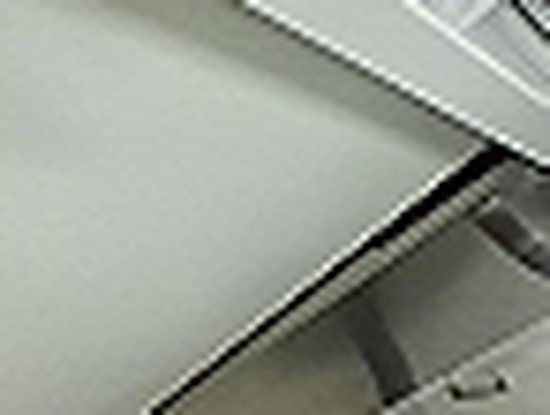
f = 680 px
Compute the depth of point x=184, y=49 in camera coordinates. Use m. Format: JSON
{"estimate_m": 0.338}

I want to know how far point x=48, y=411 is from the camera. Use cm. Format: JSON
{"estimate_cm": 66.9}

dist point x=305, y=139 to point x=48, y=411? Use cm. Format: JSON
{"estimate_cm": 40.6}

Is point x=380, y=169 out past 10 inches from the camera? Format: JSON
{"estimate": true}

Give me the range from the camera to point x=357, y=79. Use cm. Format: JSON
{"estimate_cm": 42.0}

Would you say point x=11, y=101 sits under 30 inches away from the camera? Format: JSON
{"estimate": true}

